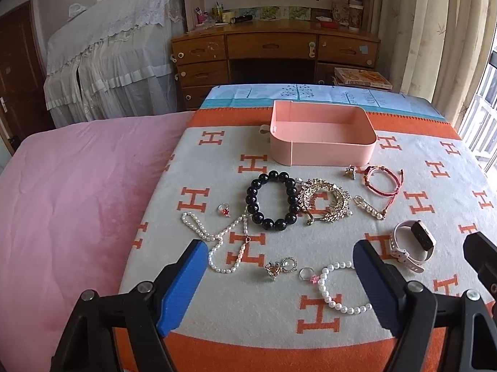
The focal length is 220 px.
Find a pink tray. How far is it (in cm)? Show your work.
Pixel: (309, 134)
Opposite edges: (270, 132), (375, 134)
Size in the image = √((375 - 270)² + (134 - 132)²) = 105 px
Real size ≈ 19.4 cm
Depth = focal length · real size / size in the image = 220 · 19.4 / 105 = 40.6 cm
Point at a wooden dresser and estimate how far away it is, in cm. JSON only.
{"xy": [207, 57], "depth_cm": 110.3}
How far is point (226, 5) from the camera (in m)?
1.256
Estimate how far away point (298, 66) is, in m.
1.194
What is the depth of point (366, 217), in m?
0.292
